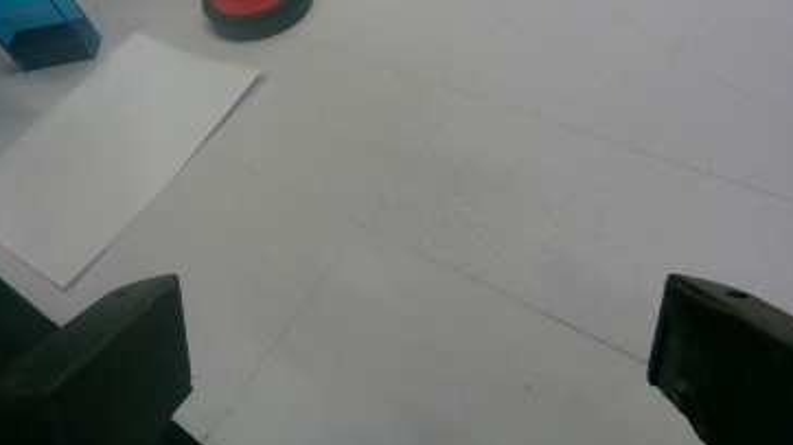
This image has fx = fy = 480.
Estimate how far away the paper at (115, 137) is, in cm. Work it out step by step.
Physical size ≈ 14.7 cm
Endpoints: (6, 247), (195, 57)
Size in the image = sqrt((195 - 6)^2 + (247 - 57)^2) = 268 px
Depth = focal length * physical size / size in the image = 480 * 14.7 / 268 = 26.3 cm
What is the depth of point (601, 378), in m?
0.166
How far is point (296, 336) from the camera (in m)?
0.190
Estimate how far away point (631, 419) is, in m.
0.158
